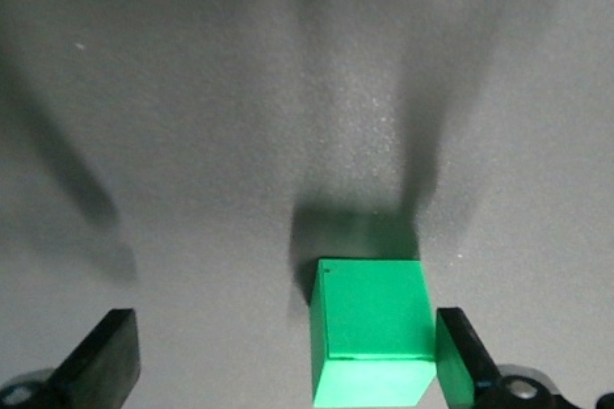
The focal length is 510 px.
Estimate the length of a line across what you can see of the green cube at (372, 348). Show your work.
Real size ≈ 4.7 cm
Endpoints: (372, 260), (372, 407)
Apparent size = 407 − 260 = 147 px
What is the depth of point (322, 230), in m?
0.154
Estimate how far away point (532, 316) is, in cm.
19.6
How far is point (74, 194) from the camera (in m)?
0.140
